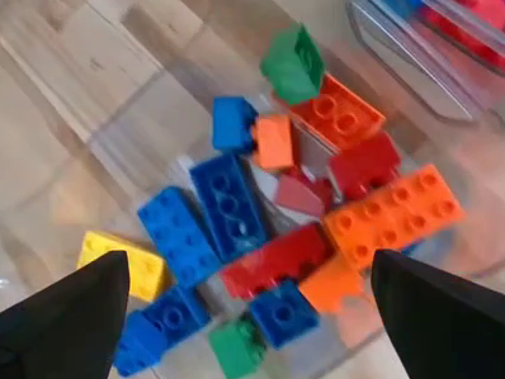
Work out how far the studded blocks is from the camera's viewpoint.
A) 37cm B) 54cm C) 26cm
C)
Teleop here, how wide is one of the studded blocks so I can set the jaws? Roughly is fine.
3cm.
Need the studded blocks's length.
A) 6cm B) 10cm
A)
